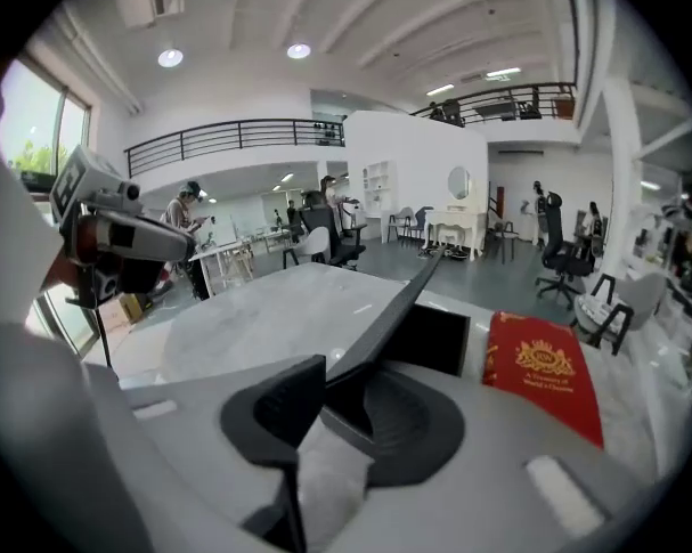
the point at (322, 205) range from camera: 156.9cm
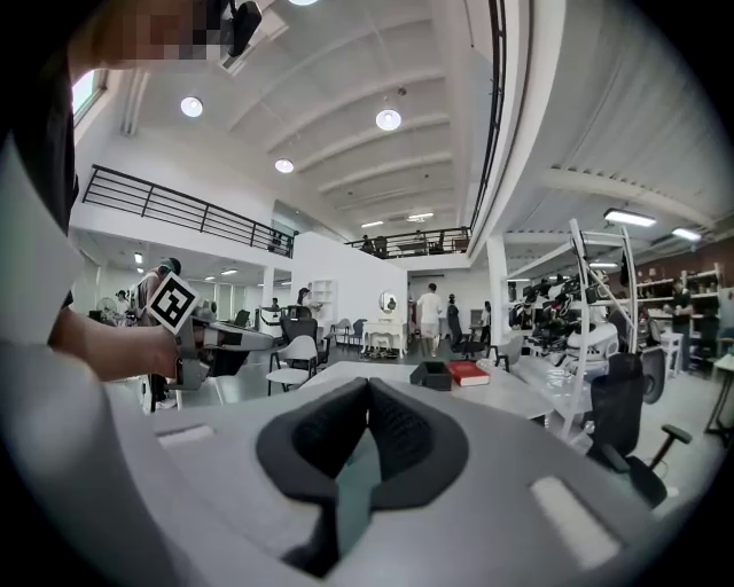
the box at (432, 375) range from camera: 77.1cm
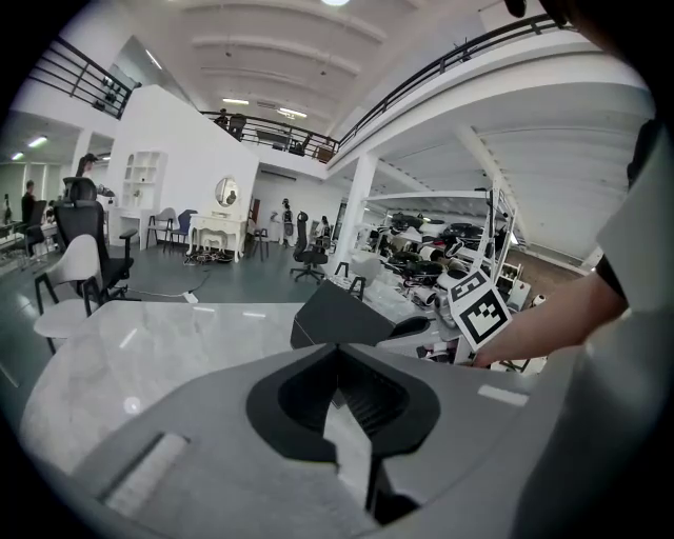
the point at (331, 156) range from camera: 454.6cm
